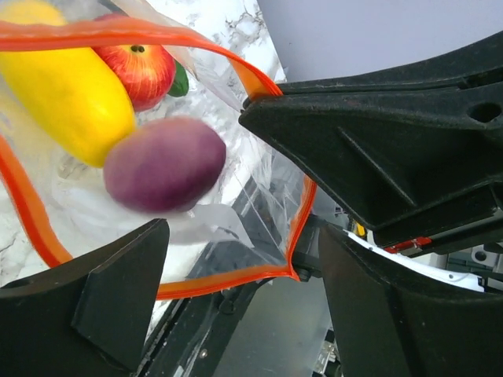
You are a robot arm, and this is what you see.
How far must the arm move sideways so the gripper is aligned with the glossy yellow fruit @ [71, 92]? Reply in plain English.
Answer: 105 millimeters left to line up with the glossy yellow fruit @ [71, 92].
find the forward offset of the glossy yellow fruit @ [71, 92] from the fingertips along the tool axis
Tell me briefly.
Answer: 86 millimeters ahead.
